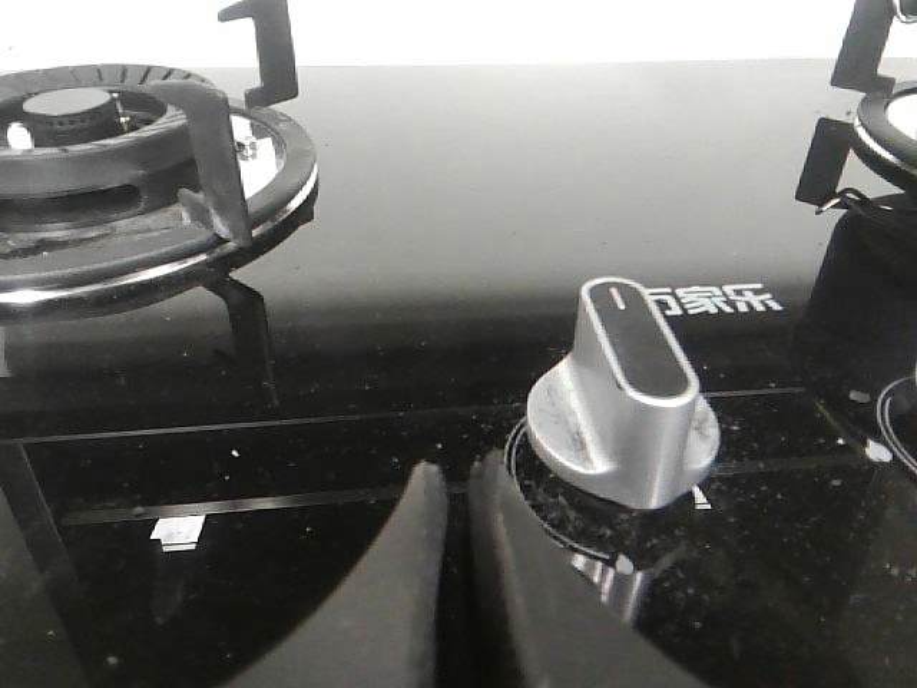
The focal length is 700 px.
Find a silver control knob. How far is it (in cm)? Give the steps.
Location: (626, 397)
Endpoints: (589, 493), (670, 329)
Size in the image = √((670 − 589)² + (493 − 329)²) = 183 px
Physical size ≈ 4.0 cm
Depth = focal length × physical size ÷ size in the image = 700 × 4.0 ÷ 183 = 15.3 cm
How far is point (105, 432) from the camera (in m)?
0.19
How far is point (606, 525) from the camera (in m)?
0.16
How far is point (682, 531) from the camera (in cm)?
16.0
